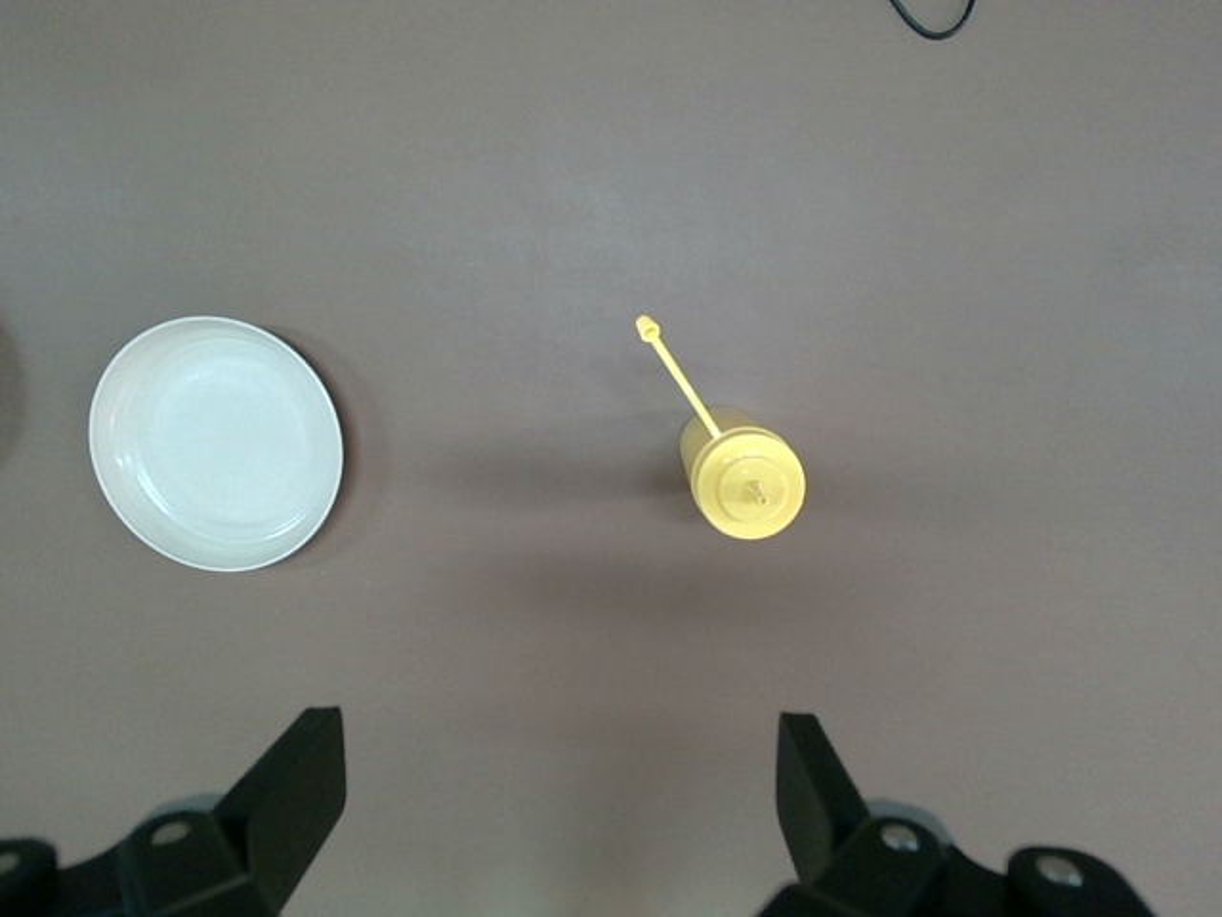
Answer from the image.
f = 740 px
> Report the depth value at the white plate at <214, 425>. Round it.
58 centimetres, roughly.
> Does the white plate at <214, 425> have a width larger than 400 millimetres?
nope
